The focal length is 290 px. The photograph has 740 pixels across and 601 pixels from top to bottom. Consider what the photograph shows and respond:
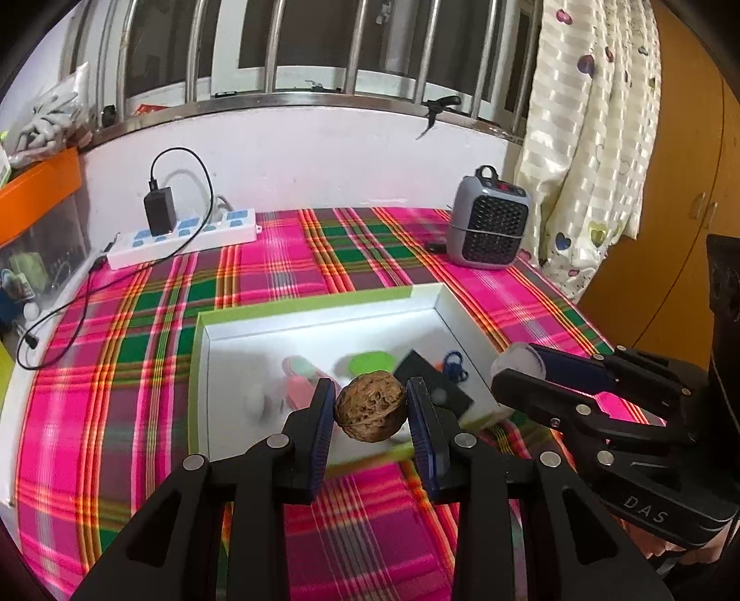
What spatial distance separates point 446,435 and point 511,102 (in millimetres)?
805

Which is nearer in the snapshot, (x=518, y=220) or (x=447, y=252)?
(x=518, y=220)

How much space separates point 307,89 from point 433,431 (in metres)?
0.547

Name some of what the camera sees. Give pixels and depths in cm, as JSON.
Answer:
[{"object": "green-rimmed box", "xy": [296, 310], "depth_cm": 24.8}]

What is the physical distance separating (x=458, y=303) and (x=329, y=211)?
1.075 ft

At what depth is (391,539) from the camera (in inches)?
5.44

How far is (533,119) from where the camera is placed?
1.453 feet

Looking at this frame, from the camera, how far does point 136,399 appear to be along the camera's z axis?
0.177 m

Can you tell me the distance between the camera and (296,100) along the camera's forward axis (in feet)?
1.206

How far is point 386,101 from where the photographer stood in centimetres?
41.4

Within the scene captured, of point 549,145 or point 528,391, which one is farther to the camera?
point 549,145

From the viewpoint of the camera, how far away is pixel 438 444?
0.076m

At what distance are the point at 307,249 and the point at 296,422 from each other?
0.325 meters

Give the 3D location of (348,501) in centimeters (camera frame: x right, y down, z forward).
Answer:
(-1.4, 12.1, 15.5)

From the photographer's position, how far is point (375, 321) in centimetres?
28.3

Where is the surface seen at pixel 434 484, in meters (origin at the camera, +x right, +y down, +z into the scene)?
(0.018, 0.047, 0.066)

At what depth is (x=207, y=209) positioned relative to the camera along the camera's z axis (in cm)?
42.9

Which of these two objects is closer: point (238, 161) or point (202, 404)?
point (202, 404)
